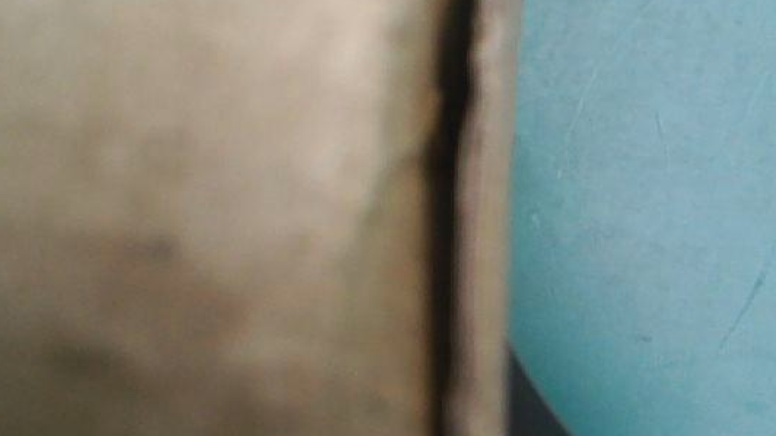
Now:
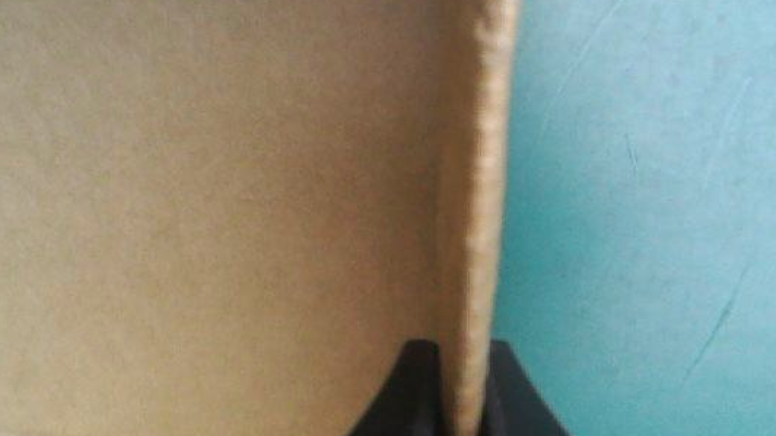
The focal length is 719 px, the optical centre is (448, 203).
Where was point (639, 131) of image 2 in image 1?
[671, 113]
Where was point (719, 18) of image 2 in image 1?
[739, 22]
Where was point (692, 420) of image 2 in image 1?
[730, 396]
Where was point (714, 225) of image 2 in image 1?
[743, 198]
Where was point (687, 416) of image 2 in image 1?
[725, 391]
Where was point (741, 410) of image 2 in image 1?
out of view
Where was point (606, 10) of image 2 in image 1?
[640, 14]
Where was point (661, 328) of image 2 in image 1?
[696, 297]
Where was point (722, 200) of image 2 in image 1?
[750, 176]
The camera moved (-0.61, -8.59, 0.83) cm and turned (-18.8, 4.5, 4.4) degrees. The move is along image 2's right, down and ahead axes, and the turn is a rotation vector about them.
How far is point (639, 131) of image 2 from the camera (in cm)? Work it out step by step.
Match in image 1: (671, 113)
Lens distortion: small
With the camera's turn undone = (671, 113) rotated by (18.8, -4.5, -4.4) degrees = (612, -158)
Shift in y = -158 - 131 = -289 px
Pixels from centre = -158 - 203 = -361 px
Depth = (focal length * move down - pixels from centre * move ahead) / shift = (719 * (-8.59) - (-361) * 0.83) / (-289) = (-6176.21 - (-299.63)) / (-289) = -5876.58 / (-289) = 20.3 cm
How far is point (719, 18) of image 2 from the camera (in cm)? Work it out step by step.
Match in image 1: (739, 22)
Lens distortion: small
With the camera's turn undone = (739, 22) rotated by (18.8, -4.5, -4.4) degrees = (689, -276)
Shift in y = -276 - 18 = -294 px
Pixels from centre = -276 - 203 = -479 px
Depth = (focal length * move down - pixels from centre * move ahead) / shift = (719 * (-8.59) - (-479) * 0.83) / (-294) = (-6176.21 - (-397.57)) / (-294) = -5778.64 / (-294) = 19.7 cm
